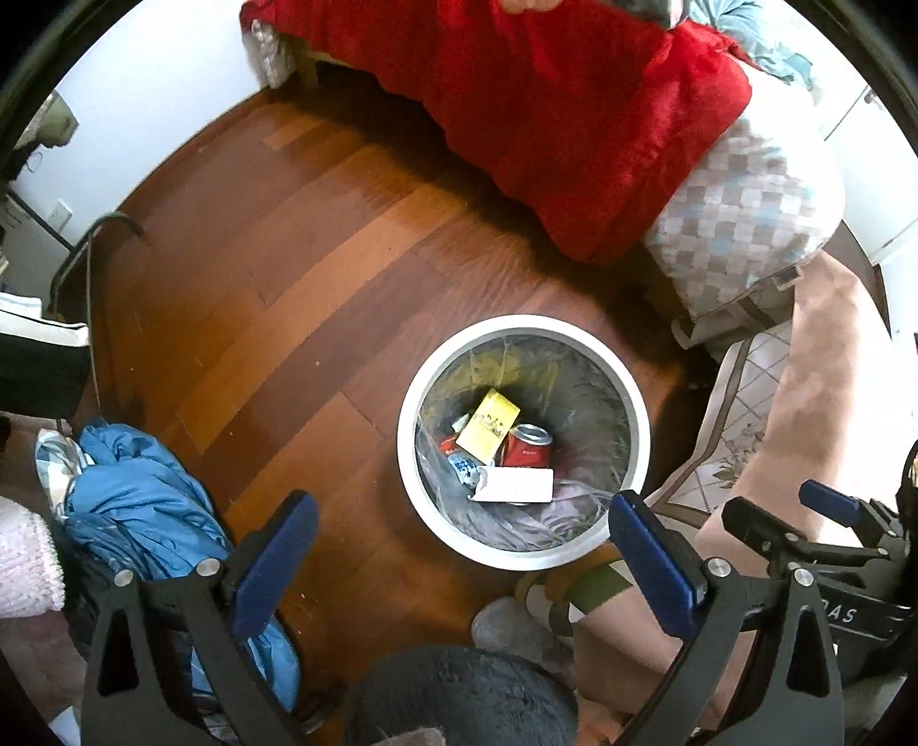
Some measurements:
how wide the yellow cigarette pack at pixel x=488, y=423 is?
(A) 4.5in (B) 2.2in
B
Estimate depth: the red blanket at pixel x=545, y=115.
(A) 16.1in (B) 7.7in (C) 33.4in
A
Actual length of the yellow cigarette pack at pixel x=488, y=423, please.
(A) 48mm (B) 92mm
B
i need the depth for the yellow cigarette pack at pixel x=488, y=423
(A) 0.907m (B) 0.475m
B
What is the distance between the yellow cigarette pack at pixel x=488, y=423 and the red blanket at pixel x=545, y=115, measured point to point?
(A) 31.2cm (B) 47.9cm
B
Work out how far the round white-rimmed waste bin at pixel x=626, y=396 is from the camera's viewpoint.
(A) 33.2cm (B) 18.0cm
A
